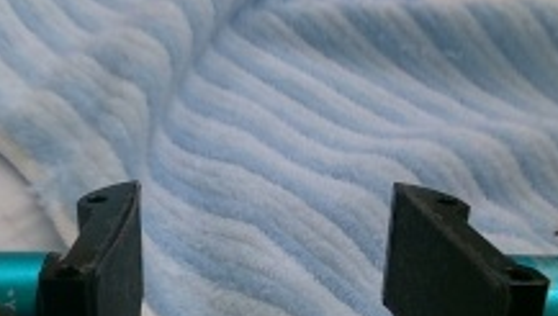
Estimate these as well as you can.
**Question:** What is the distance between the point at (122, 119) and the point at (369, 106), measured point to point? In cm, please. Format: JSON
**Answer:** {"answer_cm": 10.3}

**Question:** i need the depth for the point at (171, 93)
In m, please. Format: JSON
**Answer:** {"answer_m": 0.205}

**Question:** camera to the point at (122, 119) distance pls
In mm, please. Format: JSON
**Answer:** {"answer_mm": 182}

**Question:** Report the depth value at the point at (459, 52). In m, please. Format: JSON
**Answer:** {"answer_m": 0.263}

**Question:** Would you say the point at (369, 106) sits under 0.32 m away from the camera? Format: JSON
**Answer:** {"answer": true}

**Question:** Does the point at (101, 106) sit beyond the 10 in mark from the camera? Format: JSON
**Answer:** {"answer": false}

